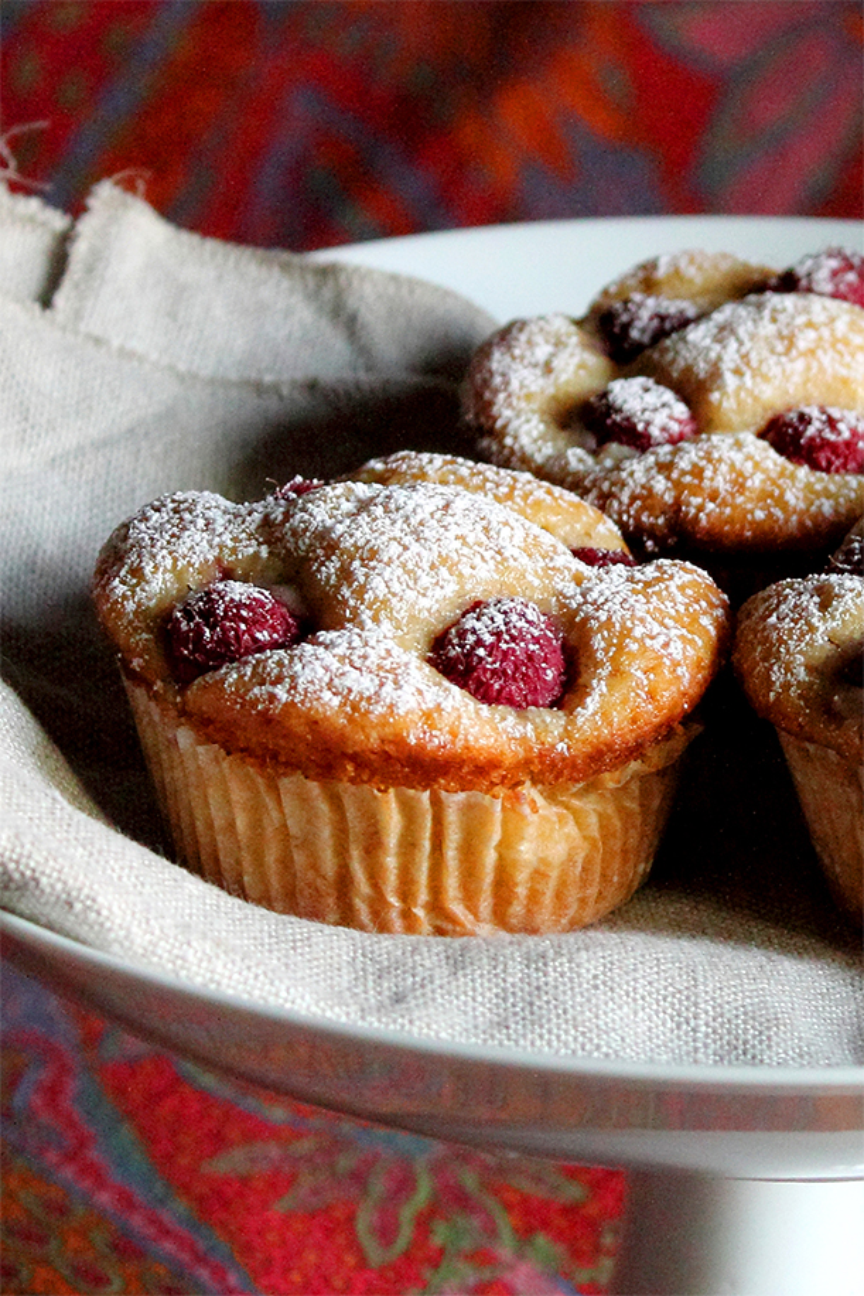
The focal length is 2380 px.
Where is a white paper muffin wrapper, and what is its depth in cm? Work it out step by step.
Pixel: (407, 839)
Opposite edges: (166, 814), (649, 865)
Size in the image = √((649 - 166)² + (865 - 814)²) = 486 px
Actual size ≈ 6.1 cm
Distance = focal length × actual size / size in the image = 2380 × 6.1 / 486 = 29.9 cm
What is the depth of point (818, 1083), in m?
0.24
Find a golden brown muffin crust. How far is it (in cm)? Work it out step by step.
Pixel: (396, 623)
Opposite edges: (95, 593), (719, 661)
Size in the image = √((719 - 95)² + (661 - 593)²) = 628 px
Actual size ≈ 7.8 cm
Distance = focal length × actual size / size in the image = 2380 × 7.8 / 628 = 29.6 cm
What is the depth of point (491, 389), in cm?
36.5
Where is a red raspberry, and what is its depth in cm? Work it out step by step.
Pixel: (504, 654)
Opposite edges: (437, 638), (566, 669)
Size in the image = √((566 - 437)² + (669 - 638)²) = 133 px
Actual size ≈ 1.6 cm
Distance = focal length × actual size / size in the image = 2380 × 1.6 / 133 = 28.6 cm
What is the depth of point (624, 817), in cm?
30.4
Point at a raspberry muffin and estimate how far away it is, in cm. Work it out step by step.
Pixel: (409, 692)
Opposite edges: (108, 633), (689, 739)
Size in the image = √((689 - 108)² + (739 - 633)²) = 591 px
Actual size ≈ 7.4 cm
Distance = focal length × actual size / size in the image = 2380 × 7.4 / 591 = 29.8 cm
